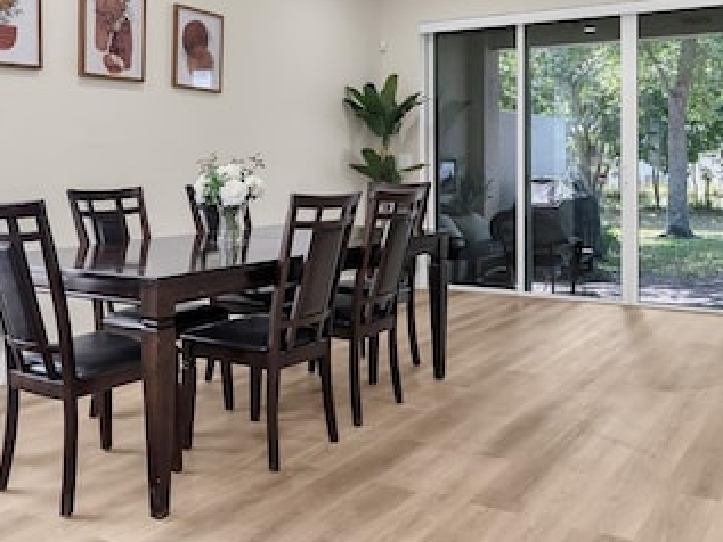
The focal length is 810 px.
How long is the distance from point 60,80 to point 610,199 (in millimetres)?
4102

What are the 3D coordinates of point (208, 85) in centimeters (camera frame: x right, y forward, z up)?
(-102, 533, 125)

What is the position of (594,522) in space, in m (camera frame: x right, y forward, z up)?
(0.73, 2.56, -0.78)

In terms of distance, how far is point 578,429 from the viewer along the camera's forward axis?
3.43 m

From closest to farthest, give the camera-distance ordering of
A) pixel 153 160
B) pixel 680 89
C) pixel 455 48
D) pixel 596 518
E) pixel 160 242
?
pixel 596 518
pixel 160 242
pixel 153 160
pixel 680 89
pixel 455 48

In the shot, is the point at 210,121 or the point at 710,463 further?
the point at 210,121

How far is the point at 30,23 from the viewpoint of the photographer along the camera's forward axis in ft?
13.7

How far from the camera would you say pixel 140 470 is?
9.85ft

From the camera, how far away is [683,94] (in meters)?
5.87

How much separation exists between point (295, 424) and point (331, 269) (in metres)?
0.74

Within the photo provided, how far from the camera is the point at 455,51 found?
22.7 feet

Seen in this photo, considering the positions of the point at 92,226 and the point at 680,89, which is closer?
the point at 92,226

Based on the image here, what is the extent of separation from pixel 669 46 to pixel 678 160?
2.84ft

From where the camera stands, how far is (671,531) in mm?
2493

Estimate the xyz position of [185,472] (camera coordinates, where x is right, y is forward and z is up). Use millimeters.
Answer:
(-632, 2982, -722)

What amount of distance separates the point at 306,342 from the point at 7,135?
2098 millimetres

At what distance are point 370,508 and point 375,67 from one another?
5175 millimetres

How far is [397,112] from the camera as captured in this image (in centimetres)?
686

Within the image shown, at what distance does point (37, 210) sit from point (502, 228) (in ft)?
15.9

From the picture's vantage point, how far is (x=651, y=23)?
597cm

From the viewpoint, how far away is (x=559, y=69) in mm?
6424

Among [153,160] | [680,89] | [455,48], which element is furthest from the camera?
[455,48]

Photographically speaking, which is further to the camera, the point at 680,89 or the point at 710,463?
the point at 680,89
